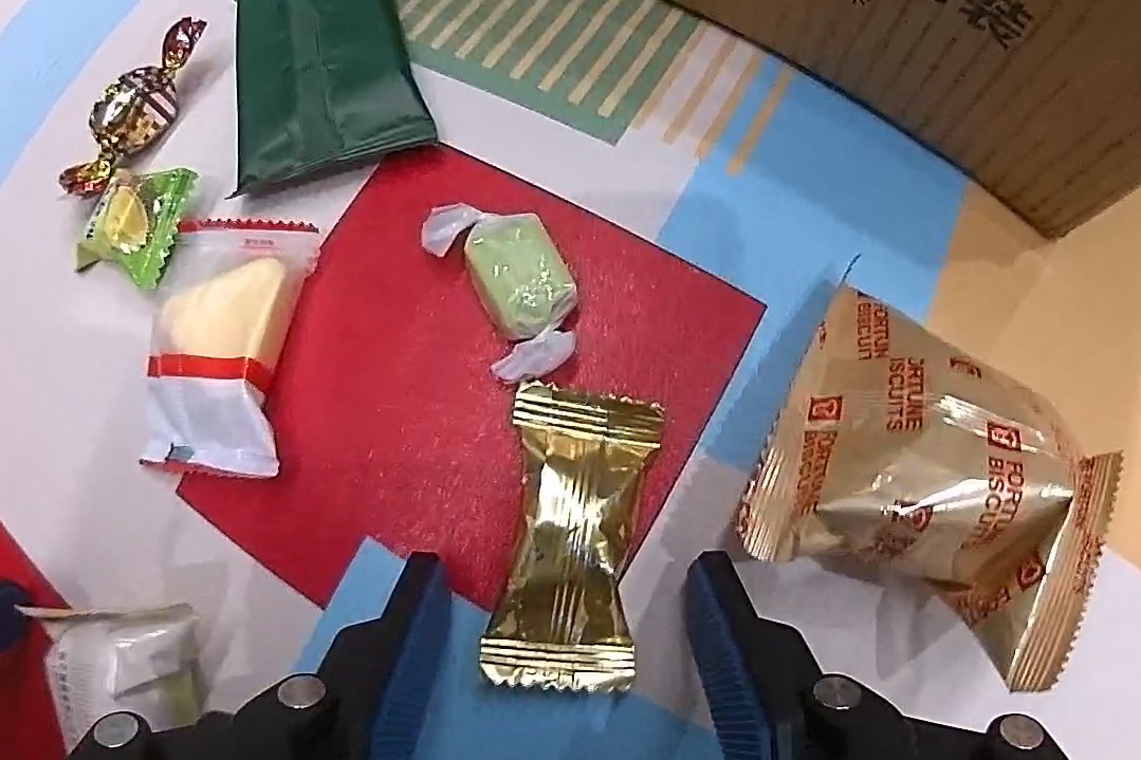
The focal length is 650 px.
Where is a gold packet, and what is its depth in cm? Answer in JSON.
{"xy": [555, 631], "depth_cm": 11.7}
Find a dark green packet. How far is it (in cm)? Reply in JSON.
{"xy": [326, 91], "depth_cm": 14.5}
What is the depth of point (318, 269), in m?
0.143
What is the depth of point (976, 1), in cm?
9.4
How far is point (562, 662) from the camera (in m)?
0.116
